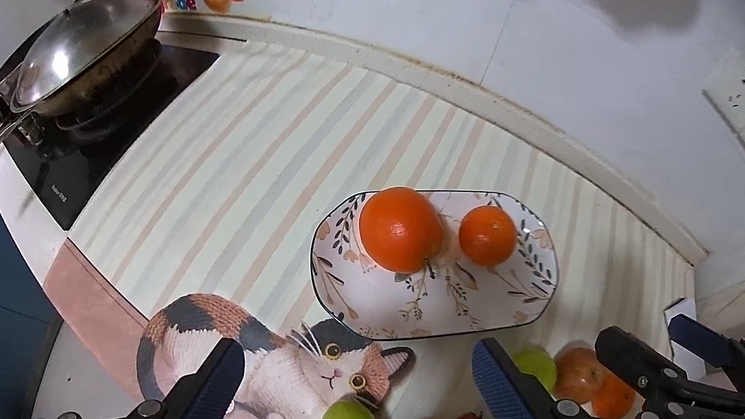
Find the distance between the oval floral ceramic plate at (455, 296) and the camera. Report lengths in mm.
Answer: 327 millimetres, roughly.
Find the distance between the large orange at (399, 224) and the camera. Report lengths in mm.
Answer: 278 millimetres, roughly.
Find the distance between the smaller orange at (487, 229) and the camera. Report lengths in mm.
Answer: 302 millimetres, roughly.
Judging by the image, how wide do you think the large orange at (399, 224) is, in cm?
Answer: I'd say 7.3 centimetres.
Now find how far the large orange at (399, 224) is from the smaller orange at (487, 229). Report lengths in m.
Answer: ~0.095 metres
